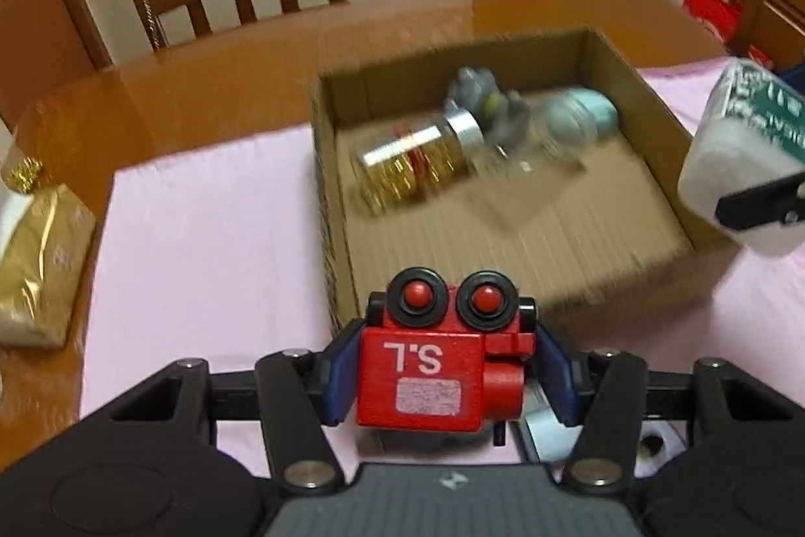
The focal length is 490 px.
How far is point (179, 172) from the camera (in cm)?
40.4
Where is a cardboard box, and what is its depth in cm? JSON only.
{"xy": [613, 248], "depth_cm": 32.7}
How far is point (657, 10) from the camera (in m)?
0.576
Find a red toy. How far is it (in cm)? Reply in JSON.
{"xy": [445, 352], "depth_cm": 12.7}
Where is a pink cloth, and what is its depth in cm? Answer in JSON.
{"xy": [210, 251], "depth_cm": 35.0}
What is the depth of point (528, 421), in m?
0.263
